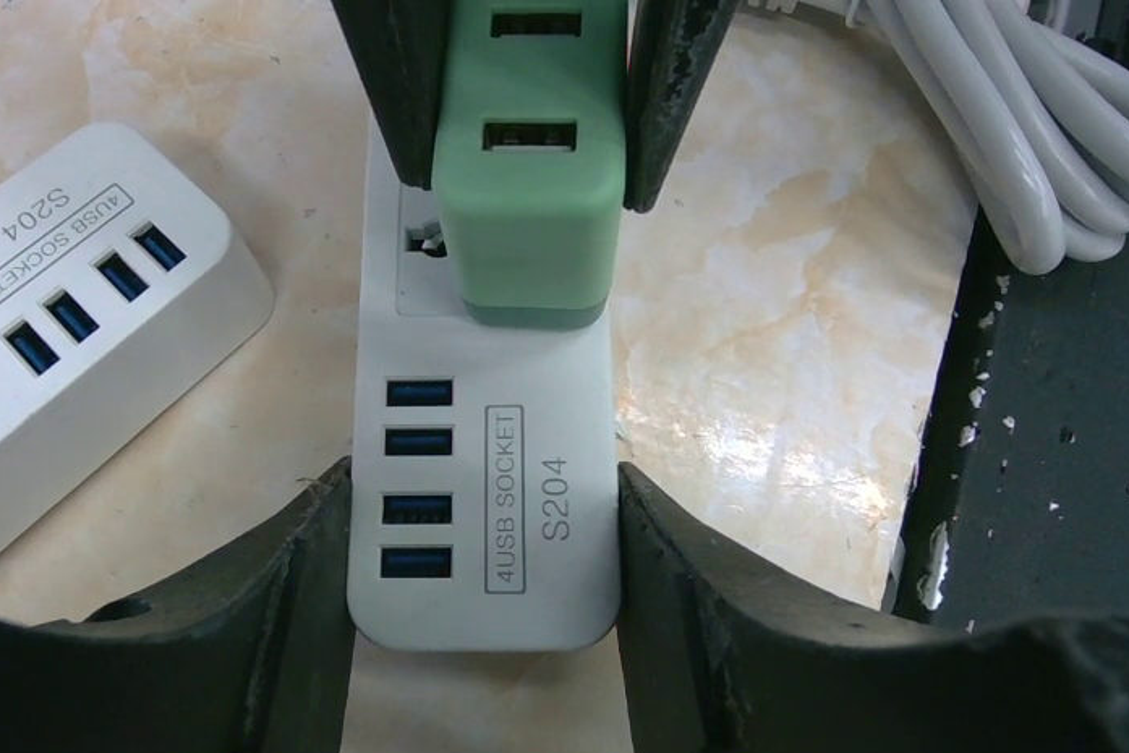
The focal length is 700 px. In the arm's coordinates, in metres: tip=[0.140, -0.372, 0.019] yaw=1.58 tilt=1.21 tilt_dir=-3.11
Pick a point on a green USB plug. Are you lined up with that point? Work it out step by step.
Green USB plug: pixel (527, 211)
Going straight down, the gripper lands at: (487, 479)
Gap right in the image ≈ 0.010 m
Gap up in the image ≈ 0.022 m
Image right, in the arm's axes = (cos(yaw), sin(yaw)) = (cos(1.58), sin(1.58)) = (-0.009, 1.000)
Image up, in the arm's axes = (-sin(yaw), cos(yaw)) = (-1.000, -0.009)
Move = gap right * image right + gap up * image up = 0.010 * (-0.009, 1.000) + 0.022 * (-1.000, -0.009) = (-0.022, 0.010) m
New position = tip + move = (0.140, -0.372) + (-0.022, 0.010) = (0.118, -0.362) m
Distance to move = sqrt((-0.022)^2 + 0.010^2) = 0.024 m
Lined up (within 0.02 m)? 0.024 >= 0.02, so no
